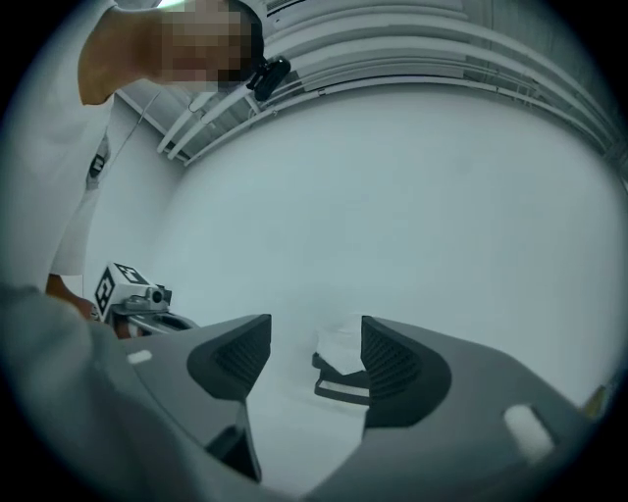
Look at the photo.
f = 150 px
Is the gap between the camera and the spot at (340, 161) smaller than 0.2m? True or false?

false

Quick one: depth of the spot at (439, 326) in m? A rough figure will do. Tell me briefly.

About 0.27m.

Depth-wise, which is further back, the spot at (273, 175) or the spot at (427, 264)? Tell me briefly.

The spot at (273, 175) is the more distant one.

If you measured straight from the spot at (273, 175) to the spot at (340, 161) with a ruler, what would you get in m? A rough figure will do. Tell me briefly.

About 0.34m, straight-line.

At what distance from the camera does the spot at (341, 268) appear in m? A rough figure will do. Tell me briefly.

0.41m.

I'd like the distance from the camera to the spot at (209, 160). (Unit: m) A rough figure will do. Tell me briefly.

The spot at (209, 160) sits about 1.28m away.

